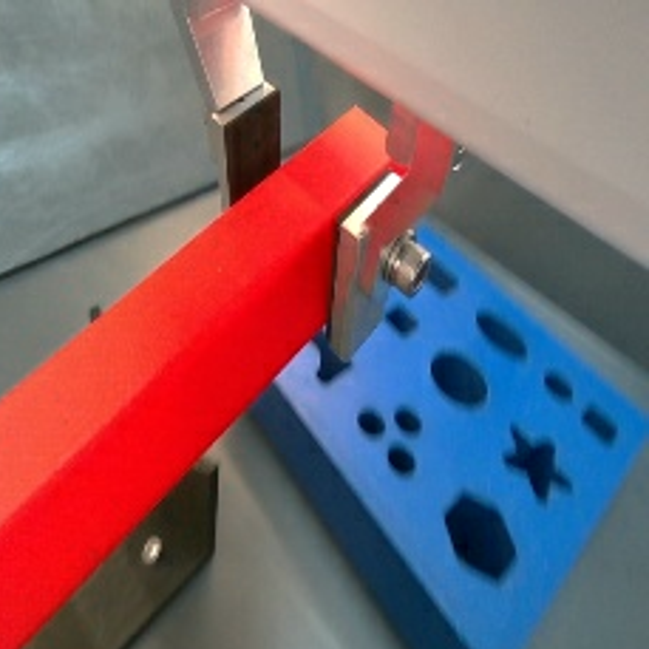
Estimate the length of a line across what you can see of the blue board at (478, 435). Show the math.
True size ≈ 22.8 cm
Edge pixels: (354, 562), (564, 348)
Size in pixels = √((564 − 354)² + (562 − 348)²) = 300 px
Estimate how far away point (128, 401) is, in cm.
10.4
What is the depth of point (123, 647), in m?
0.241
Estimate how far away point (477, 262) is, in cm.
50.9
